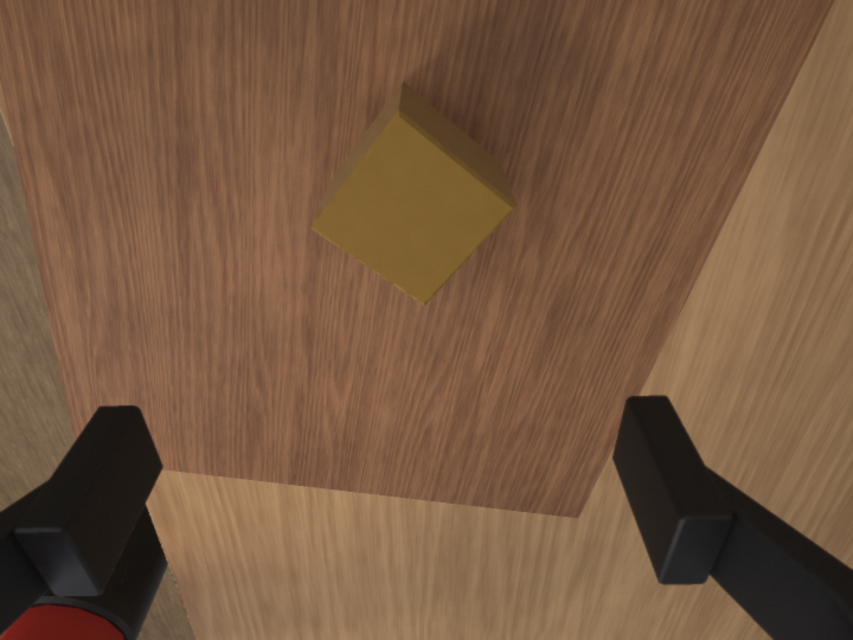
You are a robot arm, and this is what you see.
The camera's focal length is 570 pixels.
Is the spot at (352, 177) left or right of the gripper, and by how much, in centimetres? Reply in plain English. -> The left/right gap between the gripper fingers and the spot at (352, 177) measures 1.5 cm to the left.
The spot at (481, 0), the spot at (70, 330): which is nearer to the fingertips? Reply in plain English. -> Between the spot at (481, 0) and the spot at (70, 330), the end effector is closest to the spot at (481, 0).
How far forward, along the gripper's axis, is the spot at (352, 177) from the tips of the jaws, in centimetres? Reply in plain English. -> The along-axis distance from the fingertips to the spot at (352, 177) works out to 9.6 cm.
